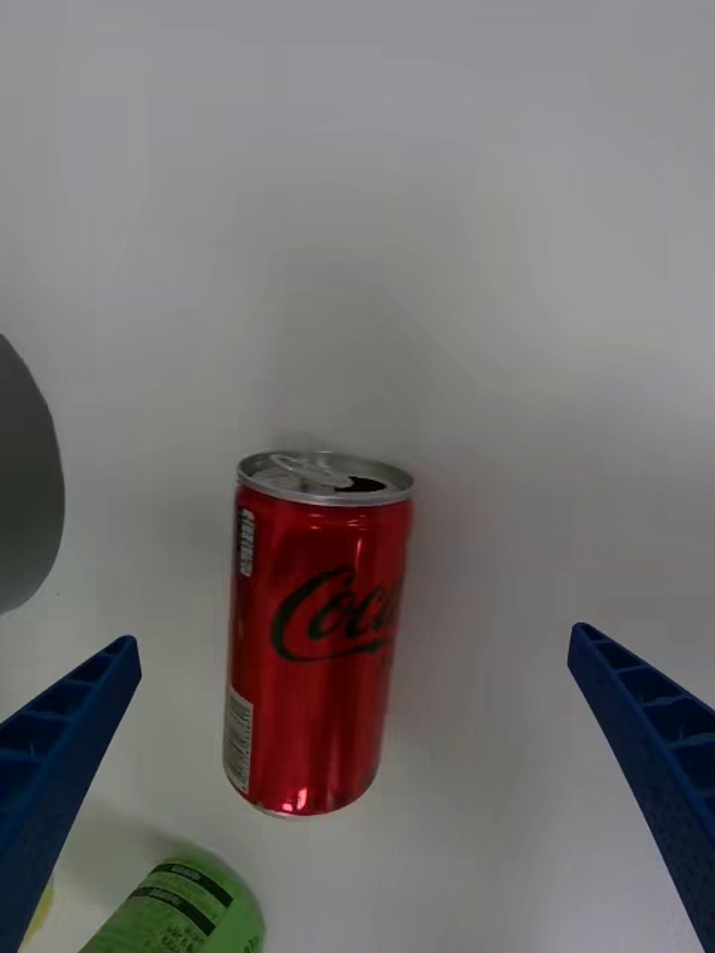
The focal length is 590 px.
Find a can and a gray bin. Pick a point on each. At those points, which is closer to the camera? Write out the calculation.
Can: pixel (316, 641), depth ≈ 15.7 cm
Gray bin: pixel (23, 492), depth ≈ 23.9 cm
Comparison: 15.7 < 23.9
Closer to the camera: can
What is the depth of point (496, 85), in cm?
15.7
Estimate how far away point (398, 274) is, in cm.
17.8
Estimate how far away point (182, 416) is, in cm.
22.2
